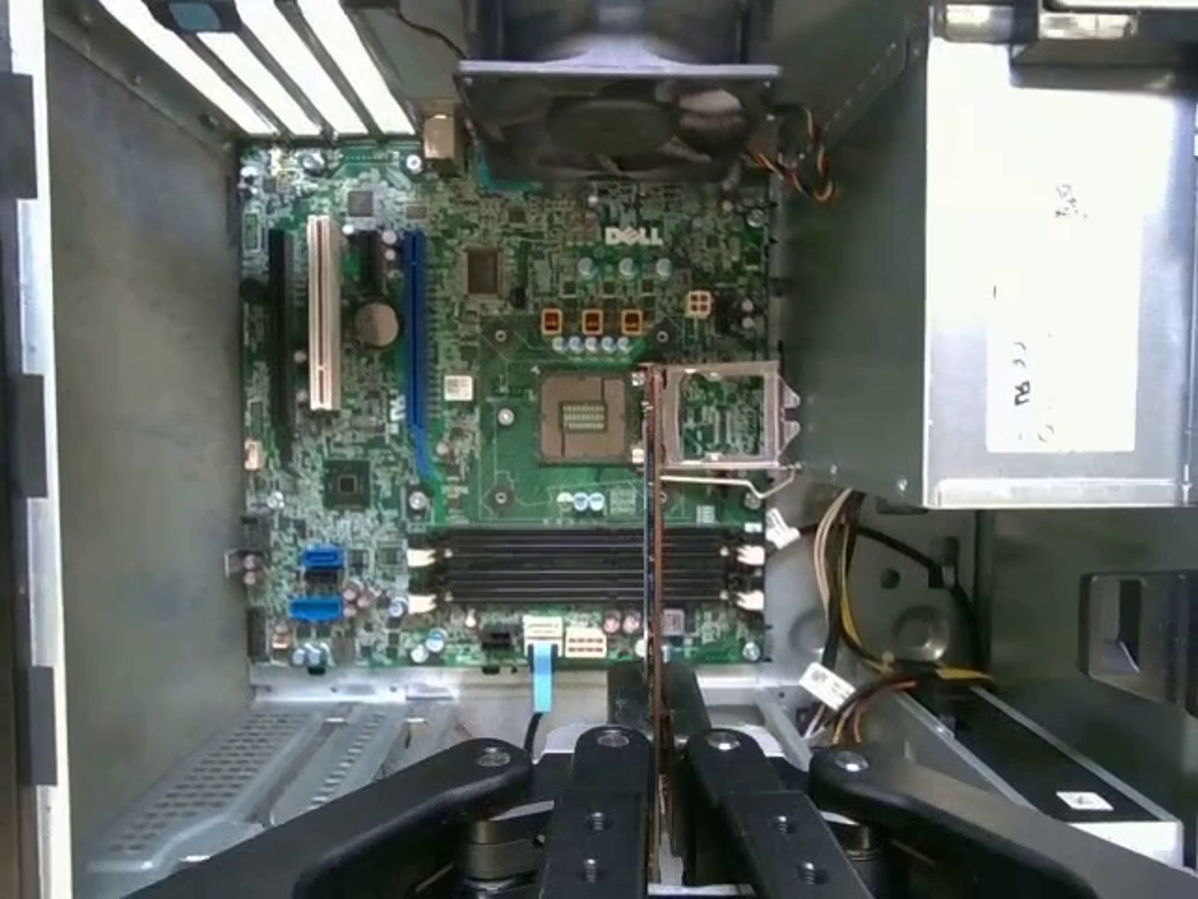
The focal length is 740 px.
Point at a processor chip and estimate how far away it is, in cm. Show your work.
Location: (584, 407)
Edge pixels: (584, 375), (584, 463)
Apparent size = 463 - 375 = 88 px
Actual size ≈ 4.1 cm
Depth = focal length * actual size / apparent size = 740 * 4.1 / 88 = 34.5 cm
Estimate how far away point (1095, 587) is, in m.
0.21
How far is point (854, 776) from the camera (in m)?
0.10
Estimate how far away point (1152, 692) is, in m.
0.21
